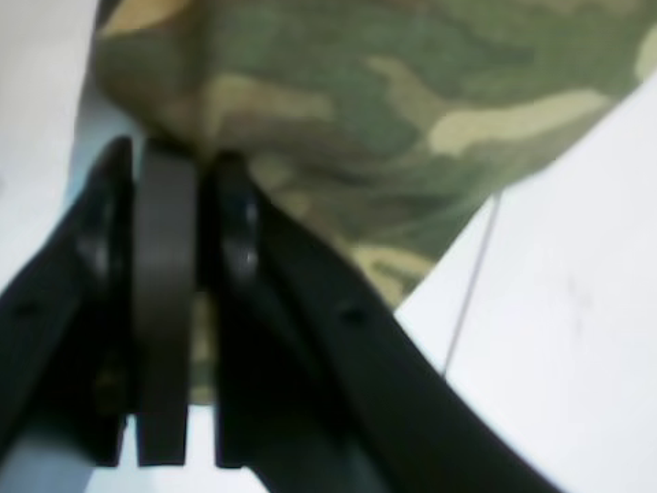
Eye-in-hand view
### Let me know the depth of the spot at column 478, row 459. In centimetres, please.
6.7 centimetres

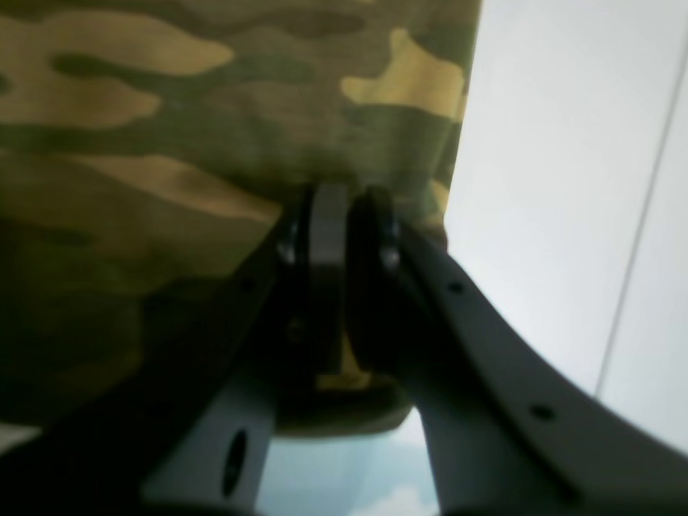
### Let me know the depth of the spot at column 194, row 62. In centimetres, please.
11.8 centimetres

